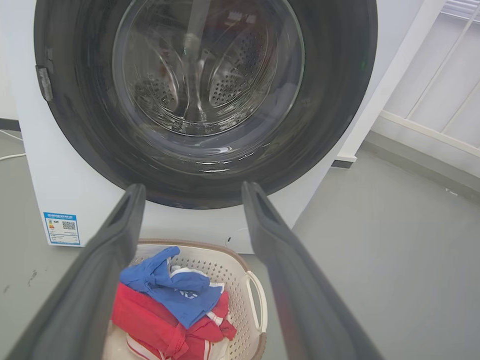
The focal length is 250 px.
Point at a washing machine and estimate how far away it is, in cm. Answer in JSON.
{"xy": [178, 114], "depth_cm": 47.6}
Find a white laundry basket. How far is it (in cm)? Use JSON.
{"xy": [207, 258], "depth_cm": 55.3}
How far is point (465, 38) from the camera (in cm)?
122.2
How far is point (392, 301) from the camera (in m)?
0.693
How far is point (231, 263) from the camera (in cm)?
53.9
